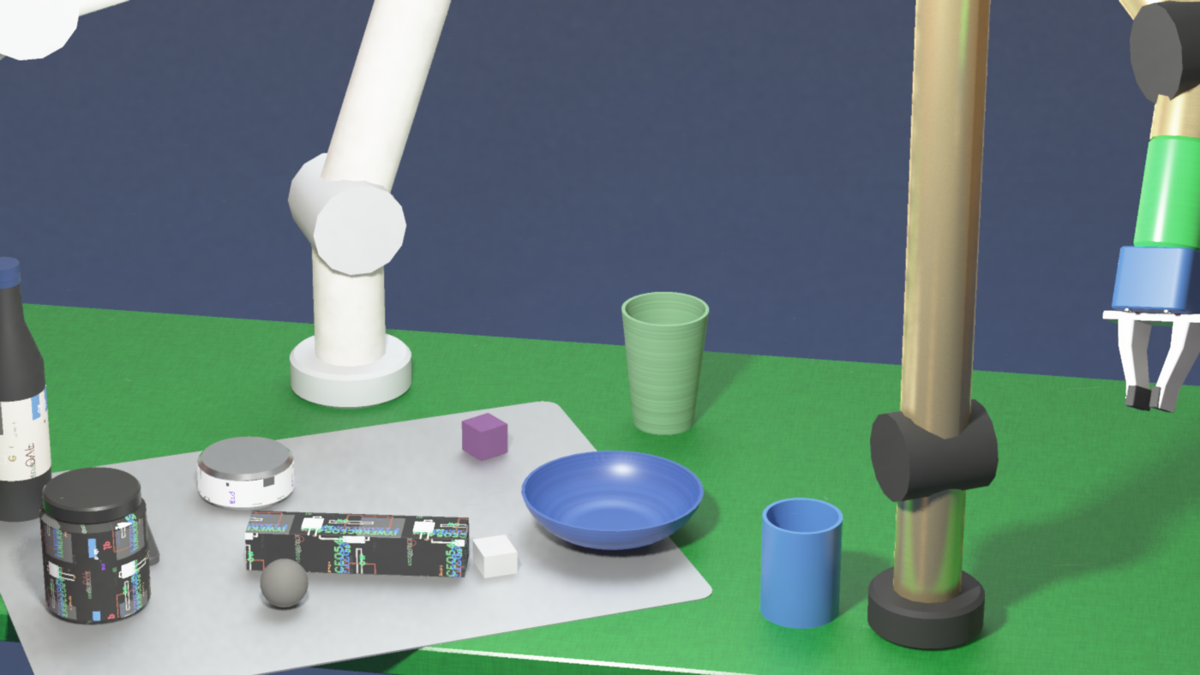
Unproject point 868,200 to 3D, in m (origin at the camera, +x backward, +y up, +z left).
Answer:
(-5.814, 0.242, -0.475)

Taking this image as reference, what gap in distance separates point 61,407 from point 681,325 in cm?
59.2

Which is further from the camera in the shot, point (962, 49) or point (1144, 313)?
point (962, 49)

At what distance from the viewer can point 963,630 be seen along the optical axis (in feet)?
8.716

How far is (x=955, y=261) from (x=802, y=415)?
0.550m

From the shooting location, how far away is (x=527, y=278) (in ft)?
17.969

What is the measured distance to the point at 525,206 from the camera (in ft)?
18.973

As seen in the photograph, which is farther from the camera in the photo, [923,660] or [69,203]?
[69,203]

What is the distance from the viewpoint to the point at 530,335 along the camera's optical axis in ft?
17.260

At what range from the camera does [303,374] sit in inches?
121.25

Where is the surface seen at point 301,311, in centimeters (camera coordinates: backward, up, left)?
(-534.6, 4.3, 48.6)

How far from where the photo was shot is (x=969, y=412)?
261.1cm

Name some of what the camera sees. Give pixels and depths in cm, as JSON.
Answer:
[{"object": "mug", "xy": [801, 563], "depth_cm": 266.8}, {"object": "bowl", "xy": [612, 498], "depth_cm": 289.1}]

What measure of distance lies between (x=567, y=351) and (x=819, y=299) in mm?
2235

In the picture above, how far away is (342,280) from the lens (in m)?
3.049

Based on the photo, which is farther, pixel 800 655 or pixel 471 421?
pixel 471 421

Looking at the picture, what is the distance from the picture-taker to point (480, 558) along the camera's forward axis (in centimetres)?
277.1

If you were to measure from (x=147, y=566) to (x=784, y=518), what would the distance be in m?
0.527
